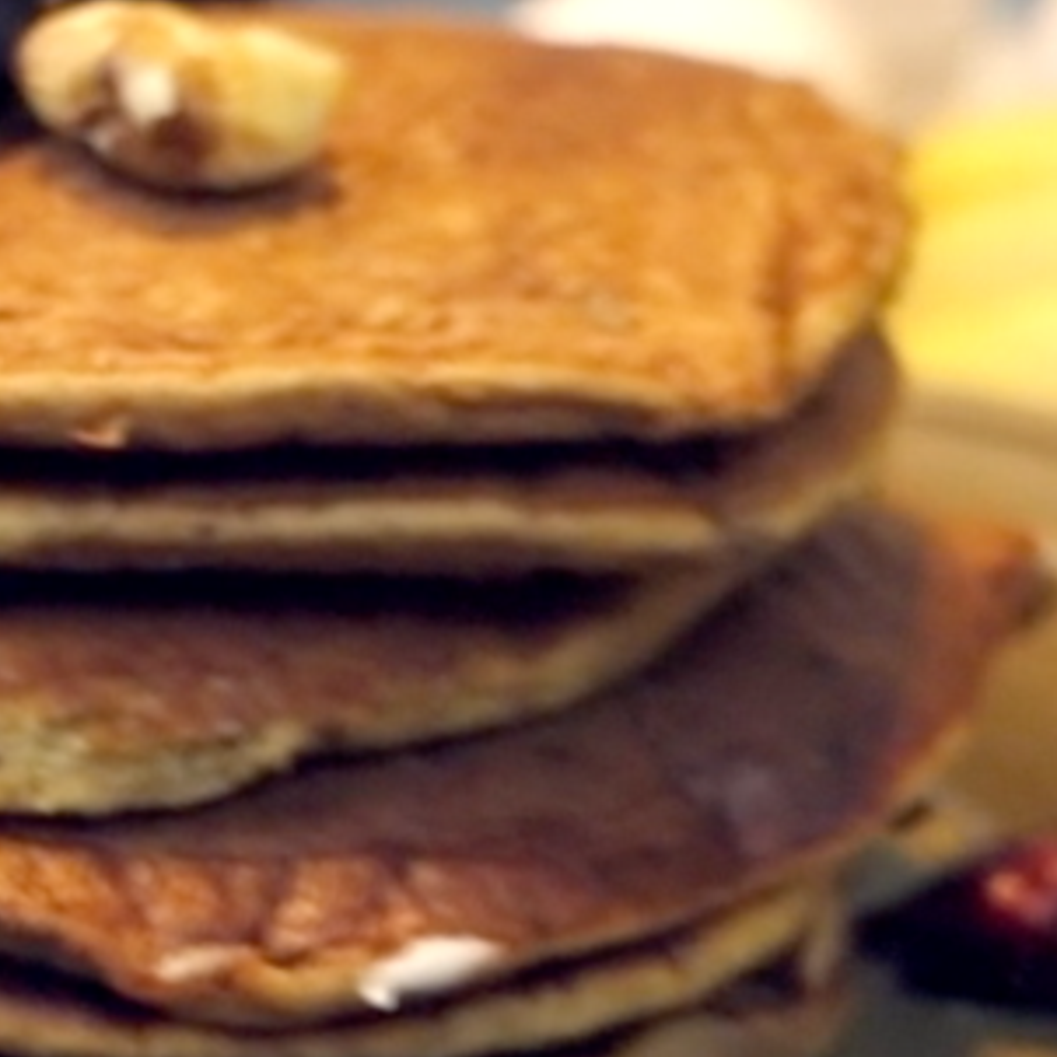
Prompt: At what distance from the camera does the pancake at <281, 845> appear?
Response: Around 19.6 centimeters.

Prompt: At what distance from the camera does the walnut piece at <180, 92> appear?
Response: Around 20.7 centimeters.

